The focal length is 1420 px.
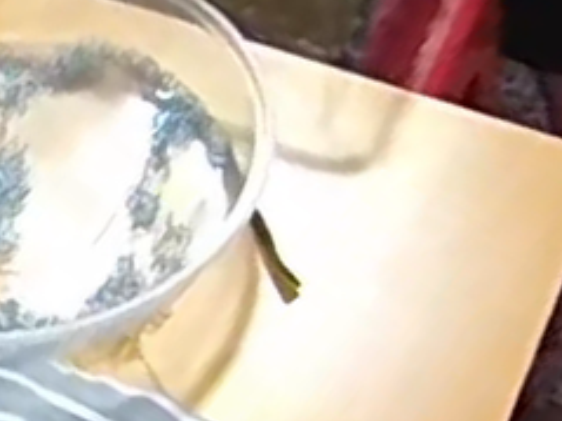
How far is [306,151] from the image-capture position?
65.5cm

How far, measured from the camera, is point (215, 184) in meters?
0.63

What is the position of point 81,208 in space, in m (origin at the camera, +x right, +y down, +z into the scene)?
(-0.086, -0.001, 0.612)

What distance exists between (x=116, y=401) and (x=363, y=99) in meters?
0.20

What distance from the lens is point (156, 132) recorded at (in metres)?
0.65

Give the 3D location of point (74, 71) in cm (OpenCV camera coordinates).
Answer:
(-9.7, -6.6, 66.9)

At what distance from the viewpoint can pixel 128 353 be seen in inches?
22.35

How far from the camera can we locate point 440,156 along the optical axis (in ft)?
2.15

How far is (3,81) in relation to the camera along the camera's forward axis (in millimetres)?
658

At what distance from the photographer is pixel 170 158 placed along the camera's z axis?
634 mm

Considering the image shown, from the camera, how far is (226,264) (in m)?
0.59

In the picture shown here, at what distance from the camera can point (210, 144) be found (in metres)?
0.65

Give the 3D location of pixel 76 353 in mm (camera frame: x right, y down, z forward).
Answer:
(-81, 57, 564)
